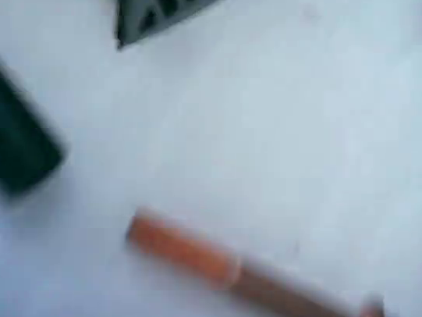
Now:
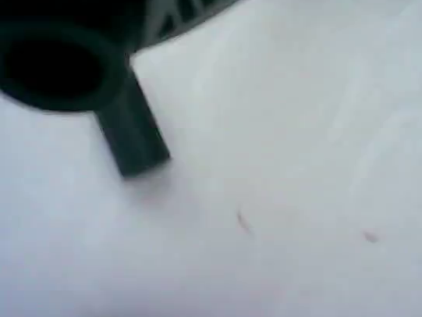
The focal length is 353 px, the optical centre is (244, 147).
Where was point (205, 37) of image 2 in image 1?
[275, 100]
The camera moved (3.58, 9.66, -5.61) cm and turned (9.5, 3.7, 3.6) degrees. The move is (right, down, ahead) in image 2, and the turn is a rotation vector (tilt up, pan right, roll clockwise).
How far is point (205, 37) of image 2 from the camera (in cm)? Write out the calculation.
Same point in image 1: (275, 100)
Lens distortion: small
Corrected for the turn = (275, 100) rotated by (-9.5, -3.7, -3.6) degrees = (251, 158)
Shift in y = 158 - 37 = 121 px
Pixels from centre = 158 - 147 = 11 px
Depth = (focal length · move down - pixels from centre · move ahead) / shift = (353 · 9.66 - 11 · (-5.61)) / 121 = (3409.98 - (-61.71)) / 121 = 3471.69 / 121 = 28.7 cm
